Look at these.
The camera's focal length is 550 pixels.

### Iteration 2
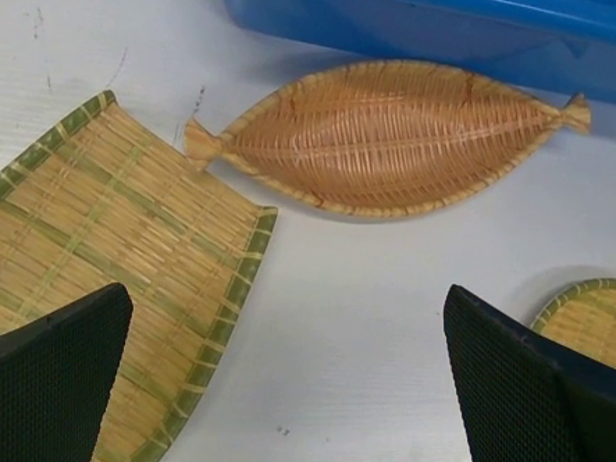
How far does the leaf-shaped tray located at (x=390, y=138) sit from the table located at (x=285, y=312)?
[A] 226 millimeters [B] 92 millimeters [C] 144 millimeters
[C] 144 millimeters

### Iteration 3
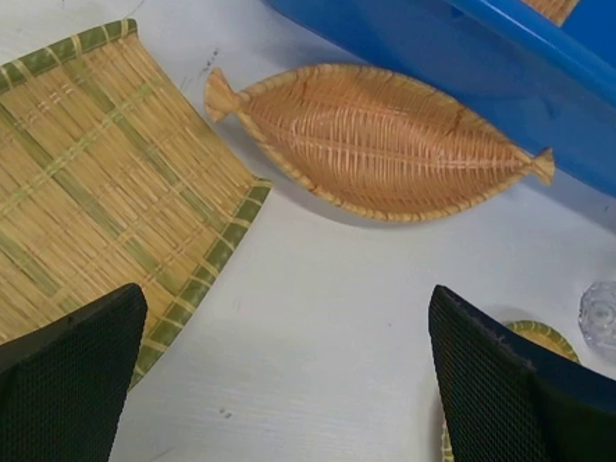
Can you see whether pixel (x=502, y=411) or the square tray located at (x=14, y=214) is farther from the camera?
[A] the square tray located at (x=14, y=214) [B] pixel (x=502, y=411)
[A] the square tray located at (x=14, y=214)
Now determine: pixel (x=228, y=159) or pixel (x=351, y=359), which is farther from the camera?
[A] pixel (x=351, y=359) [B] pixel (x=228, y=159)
[A] pixel (x=351, y=359)
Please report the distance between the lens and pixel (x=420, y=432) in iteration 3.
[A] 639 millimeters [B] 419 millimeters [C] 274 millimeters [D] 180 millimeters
[B] 419 millimeters
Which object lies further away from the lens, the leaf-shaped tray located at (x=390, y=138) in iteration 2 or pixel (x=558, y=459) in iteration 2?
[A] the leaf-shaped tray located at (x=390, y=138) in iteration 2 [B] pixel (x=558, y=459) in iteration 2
[A] the leaf-shaped tray located at (x=390, y=138) in iteration 2
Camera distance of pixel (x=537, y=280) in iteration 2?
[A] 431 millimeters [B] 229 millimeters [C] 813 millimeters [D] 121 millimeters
[A] 431 millimeters
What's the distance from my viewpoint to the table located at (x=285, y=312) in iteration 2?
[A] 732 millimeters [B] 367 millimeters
[B] 367 millimeters
